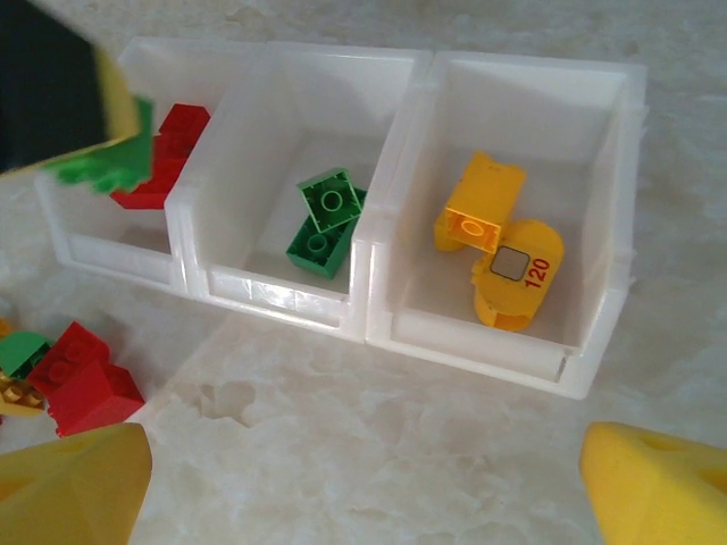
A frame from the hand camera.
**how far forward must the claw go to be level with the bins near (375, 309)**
Still 0.145 m.

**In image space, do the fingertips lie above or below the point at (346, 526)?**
In the image, the fingertips are above the point at (346, 526).

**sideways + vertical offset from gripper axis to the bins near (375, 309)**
Move 0.006 m to the right and 0.050 m down.

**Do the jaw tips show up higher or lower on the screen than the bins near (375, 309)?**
In the photo, the jaw tips appear lower than the bins near (375, 309).

